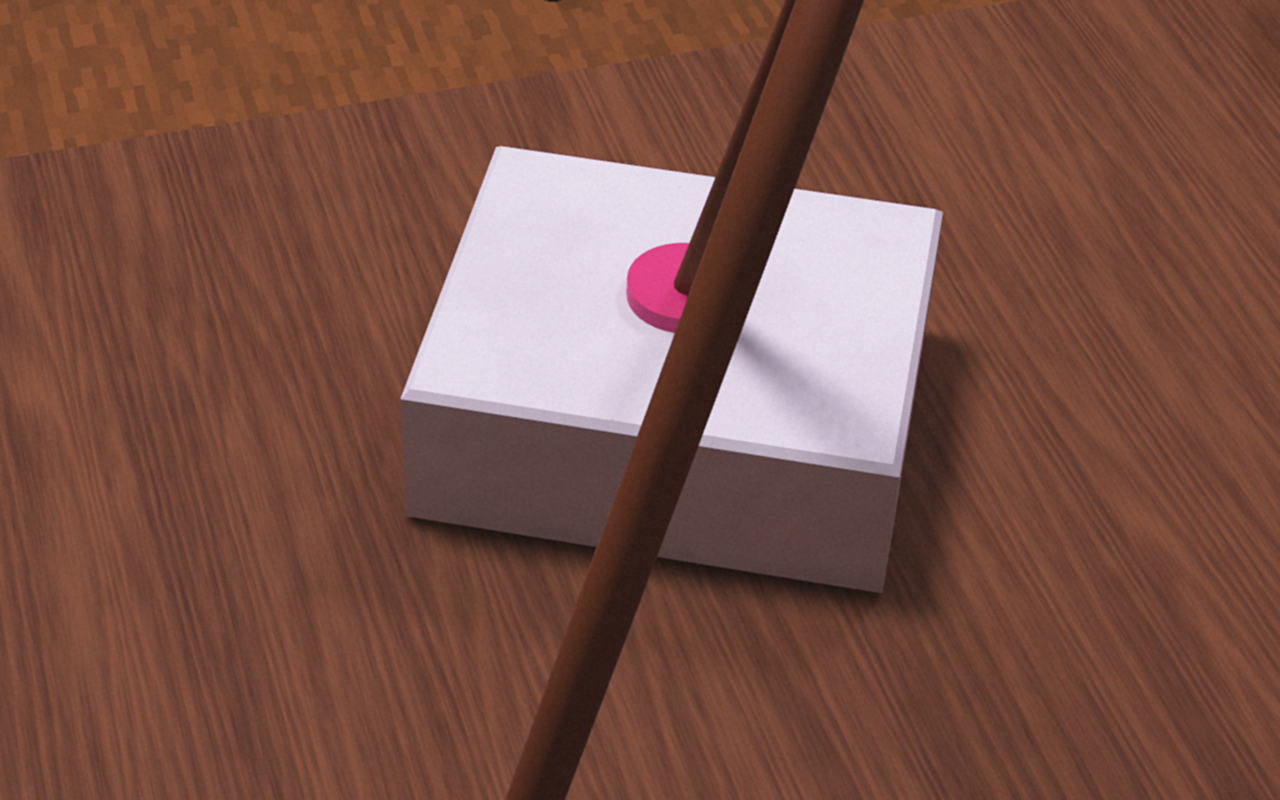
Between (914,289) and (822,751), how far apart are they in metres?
0.127

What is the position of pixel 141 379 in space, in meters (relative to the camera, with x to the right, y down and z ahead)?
(-0.134, -0.006, 0.688)

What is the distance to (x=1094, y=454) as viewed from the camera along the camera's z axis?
2.231 feet

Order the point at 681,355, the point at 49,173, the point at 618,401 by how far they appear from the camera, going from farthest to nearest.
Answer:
the point at 49,173 → the point at 618,401 → the point at 681,355

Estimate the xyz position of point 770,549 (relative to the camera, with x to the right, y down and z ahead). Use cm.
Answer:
(3.2, 3.7, 63.5)

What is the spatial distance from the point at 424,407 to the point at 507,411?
21mm

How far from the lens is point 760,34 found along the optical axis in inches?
86.95

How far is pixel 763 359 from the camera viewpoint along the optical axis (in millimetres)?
636

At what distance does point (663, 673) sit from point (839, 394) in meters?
0.081

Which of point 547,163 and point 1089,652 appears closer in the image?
point 1089,652

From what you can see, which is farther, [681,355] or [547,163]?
[547,163]

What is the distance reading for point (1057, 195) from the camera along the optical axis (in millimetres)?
761

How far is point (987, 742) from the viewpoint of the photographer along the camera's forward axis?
60.7 cm

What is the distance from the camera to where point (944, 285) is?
72.9 cm

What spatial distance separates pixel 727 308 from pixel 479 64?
6.143ft

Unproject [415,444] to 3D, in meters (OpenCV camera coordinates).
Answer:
(-0.056, 0.011, 0.634)

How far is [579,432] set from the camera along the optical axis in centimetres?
62.0

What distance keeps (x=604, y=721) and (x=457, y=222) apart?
0.190 meters

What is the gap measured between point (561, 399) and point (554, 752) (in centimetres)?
28.4

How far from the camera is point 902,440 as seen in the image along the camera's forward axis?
61.8cm

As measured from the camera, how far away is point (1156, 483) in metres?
0.673

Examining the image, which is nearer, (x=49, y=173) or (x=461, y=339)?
(x=461, y=339)

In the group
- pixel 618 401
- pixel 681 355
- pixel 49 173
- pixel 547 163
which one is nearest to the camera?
pixel 681 355
